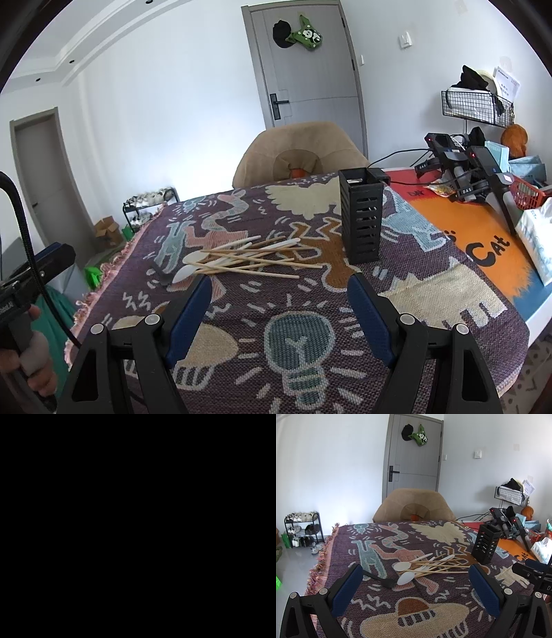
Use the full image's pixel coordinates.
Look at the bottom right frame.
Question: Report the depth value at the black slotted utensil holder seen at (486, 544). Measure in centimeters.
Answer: 36.1 cm

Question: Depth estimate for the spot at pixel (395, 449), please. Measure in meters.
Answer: 1.535 m

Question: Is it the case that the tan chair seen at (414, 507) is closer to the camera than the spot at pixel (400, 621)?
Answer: no

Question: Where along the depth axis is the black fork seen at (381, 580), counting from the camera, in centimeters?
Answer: 29.2 cm

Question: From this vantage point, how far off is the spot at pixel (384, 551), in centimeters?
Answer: 41.5 cm

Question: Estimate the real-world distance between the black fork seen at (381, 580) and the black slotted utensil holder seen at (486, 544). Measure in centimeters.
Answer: 33.3 cm

